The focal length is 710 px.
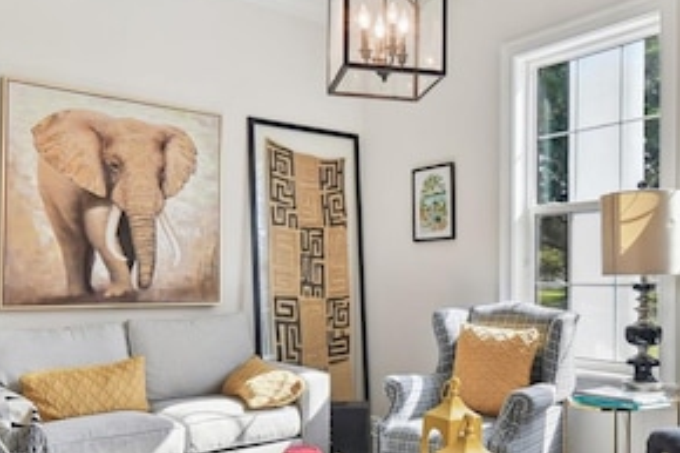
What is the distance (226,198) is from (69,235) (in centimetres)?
91

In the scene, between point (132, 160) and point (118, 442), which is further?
point (132, 160)

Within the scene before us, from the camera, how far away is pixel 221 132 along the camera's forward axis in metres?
4.56

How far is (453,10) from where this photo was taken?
14.7ft

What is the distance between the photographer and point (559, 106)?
3896 mm

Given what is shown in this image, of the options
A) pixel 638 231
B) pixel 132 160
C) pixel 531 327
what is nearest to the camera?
pixel 638 231

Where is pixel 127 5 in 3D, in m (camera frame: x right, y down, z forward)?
(-1.14, -1.19, 4.36)

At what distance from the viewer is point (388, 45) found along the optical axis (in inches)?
84.5

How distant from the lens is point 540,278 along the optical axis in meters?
3.87

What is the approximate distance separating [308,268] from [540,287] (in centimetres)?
158

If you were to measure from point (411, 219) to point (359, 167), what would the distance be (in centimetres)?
65

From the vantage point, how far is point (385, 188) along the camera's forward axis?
16.0 feet

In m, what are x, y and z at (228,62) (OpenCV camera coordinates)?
(-0.64, -0.98, 4.67)

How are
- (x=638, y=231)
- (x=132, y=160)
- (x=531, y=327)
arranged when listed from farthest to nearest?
(x=132, y=160) → (x=531, y=327) → (x=638, y=231)

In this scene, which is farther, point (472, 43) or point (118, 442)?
point (472, 43)

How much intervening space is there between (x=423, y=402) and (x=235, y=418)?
92cm

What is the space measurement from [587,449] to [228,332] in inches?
83.3

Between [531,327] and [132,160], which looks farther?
[132,160]

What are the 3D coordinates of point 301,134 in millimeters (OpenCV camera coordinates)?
(-222, -578, 4876)

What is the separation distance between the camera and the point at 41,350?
365 cm

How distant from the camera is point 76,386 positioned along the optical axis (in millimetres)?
3420

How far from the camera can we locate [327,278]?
15.8 ft

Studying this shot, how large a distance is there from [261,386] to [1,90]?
1.96m
